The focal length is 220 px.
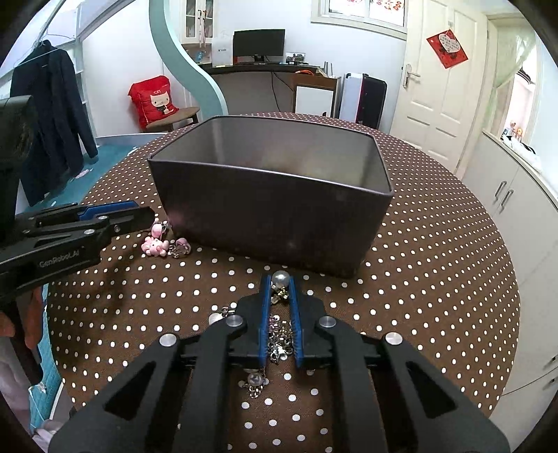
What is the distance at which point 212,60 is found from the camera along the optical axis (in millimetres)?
1695

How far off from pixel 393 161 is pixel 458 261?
0.187 metres

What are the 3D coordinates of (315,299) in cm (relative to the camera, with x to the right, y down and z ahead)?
(1.8, 3.5, 9.8)

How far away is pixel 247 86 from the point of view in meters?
1.920

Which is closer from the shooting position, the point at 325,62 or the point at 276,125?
the point at 276,125

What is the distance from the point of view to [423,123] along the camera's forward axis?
150.4 centimetres

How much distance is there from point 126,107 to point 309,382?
6.503ft

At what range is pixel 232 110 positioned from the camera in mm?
2181

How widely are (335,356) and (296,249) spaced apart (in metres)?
0.076

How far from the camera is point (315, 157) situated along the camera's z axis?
182 mm

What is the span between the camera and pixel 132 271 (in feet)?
0.430

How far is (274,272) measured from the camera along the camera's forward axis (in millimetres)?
141

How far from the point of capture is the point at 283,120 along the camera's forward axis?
165 mm

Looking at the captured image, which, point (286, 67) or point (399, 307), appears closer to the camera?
point (399, 307)

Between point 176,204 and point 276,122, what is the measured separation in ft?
0.346

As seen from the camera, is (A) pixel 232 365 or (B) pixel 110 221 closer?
(A) pixel 232 365

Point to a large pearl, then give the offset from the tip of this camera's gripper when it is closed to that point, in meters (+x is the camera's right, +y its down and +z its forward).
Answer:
[280, 279], offset (0.000, -0.005, -0.003)

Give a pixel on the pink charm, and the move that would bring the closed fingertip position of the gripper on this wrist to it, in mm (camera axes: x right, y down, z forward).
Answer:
[153, 247], offset (-94, -21, 11)

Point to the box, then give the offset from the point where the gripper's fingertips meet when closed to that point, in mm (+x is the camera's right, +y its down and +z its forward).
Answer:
(272, 216), offset (-5, -42, -12)

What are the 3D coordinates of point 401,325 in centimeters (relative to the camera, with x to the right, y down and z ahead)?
(7.8, 6.3, 11.0)
